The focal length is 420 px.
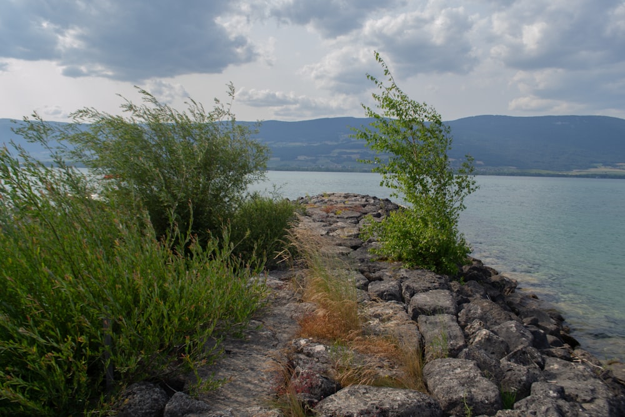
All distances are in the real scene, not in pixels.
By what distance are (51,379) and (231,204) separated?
5.69 meters

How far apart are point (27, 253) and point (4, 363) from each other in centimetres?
89

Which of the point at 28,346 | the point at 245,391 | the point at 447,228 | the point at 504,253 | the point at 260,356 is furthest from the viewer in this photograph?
the point at 504,253

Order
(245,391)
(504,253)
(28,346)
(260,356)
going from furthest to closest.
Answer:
(504,253), (260,356), (245,391), (28,346)

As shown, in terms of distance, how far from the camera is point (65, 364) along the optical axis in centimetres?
334

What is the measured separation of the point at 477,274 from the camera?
932cm

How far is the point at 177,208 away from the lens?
306 inches

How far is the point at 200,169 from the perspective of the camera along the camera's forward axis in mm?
7898

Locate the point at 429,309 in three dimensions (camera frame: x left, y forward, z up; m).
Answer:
(-1.69, 6.02, -1.46)

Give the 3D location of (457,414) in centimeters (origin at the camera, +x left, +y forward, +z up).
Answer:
(-126, 362, -179)

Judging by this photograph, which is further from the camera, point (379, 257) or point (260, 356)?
point (379, 257)

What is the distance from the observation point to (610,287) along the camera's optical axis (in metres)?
12.0

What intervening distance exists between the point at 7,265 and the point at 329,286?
374 centimetres

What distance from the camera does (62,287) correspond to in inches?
136

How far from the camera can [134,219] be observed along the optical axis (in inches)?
210

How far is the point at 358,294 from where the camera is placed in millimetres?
6520

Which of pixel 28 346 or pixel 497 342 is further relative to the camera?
pixel 497 342

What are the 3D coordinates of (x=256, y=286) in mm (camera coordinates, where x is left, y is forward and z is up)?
(741, 5520, -1026)

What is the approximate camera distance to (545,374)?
4.43 meters

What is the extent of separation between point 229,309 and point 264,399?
1494 millimetres

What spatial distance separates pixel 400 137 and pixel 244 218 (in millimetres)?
3680

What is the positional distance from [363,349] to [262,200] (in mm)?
6391

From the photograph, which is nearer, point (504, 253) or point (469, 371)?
point (469, 371)
